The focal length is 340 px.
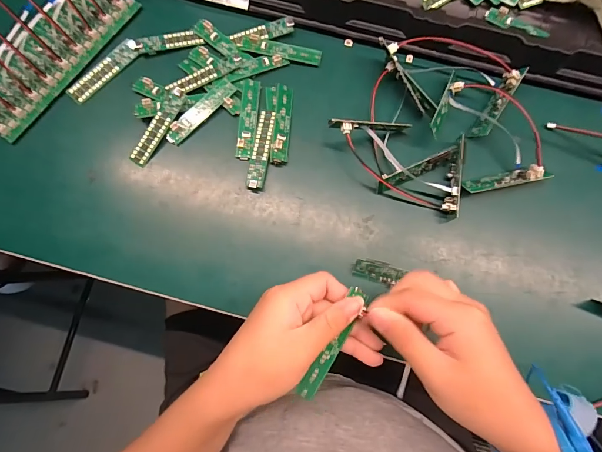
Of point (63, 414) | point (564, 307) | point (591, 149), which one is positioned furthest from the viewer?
point (63, 414)

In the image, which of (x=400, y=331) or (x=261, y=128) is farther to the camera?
(x=261, y=128)

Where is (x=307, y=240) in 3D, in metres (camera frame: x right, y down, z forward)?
(0.006, 0.014, 0.326)

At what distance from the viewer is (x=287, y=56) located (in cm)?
36.1

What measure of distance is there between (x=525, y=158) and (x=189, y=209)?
336 mm

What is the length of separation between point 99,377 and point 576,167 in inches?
45.35

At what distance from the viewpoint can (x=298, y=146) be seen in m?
0.349

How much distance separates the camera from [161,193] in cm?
33.8

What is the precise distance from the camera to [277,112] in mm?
344

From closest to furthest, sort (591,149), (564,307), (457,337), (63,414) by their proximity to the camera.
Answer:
(457,337)
(564,307)
(591,149)
(63,414)

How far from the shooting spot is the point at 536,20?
37.0cm

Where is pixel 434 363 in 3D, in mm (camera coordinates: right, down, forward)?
(81, 83, 208)

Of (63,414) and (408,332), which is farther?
(63,414)

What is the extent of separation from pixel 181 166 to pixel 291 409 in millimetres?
254

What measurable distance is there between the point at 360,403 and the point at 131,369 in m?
0.899

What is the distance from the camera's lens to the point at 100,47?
1.193 ft

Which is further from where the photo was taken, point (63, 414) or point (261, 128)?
point (63, 414)

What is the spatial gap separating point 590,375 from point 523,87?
0.926ft

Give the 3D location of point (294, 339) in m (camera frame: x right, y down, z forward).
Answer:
(-0.004, 0.073, 0.222)

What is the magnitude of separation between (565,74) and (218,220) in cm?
38.0

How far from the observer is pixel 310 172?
34.5cm

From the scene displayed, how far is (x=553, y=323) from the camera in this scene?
12.25 inches

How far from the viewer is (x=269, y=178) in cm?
34.3
